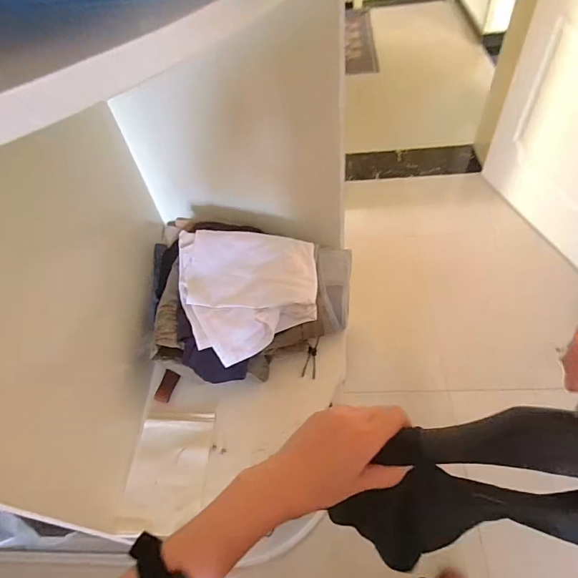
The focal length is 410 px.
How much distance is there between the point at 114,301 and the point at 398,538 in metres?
0.73

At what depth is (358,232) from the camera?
94.28 inches

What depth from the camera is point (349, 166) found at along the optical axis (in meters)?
2.62

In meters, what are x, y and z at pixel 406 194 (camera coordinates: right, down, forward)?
(0.643, -0.514, 2.252)

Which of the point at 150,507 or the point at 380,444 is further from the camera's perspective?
the point at 150,507

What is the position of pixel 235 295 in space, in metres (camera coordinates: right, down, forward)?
(-0.101, 0.011, 0.780)

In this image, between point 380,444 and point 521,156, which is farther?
point 521,156

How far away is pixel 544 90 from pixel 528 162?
32.2cm

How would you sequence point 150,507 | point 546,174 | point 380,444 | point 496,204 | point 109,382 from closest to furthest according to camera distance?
1. point 380,444
2. point 150,507
3. point 109,382
4. point 546,174
5. point 496,204

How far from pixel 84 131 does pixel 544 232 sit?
2.06m

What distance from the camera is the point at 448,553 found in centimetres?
126.5

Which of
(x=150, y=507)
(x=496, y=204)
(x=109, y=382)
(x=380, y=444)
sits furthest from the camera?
(x=496, y=204)

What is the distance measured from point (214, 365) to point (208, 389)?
7.5 centimetres

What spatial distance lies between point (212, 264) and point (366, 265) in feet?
4.59

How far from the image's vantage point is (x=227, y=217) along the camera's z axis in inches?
36.80

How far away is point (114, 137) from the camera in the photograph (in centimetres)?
77.2

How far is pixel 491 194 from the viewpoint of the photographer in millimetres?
2199

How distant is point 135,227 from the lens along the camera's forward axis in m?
0.84

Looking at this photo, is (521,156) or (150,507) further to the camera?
(521,156)

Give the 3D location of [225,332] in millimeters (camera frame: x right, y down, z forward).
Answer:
(-114, 78, 743)

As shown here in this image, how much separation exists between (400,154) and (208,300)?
219.4 cm

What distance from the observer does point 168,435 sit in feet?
2.48

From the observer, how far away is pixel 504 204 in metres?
2.17
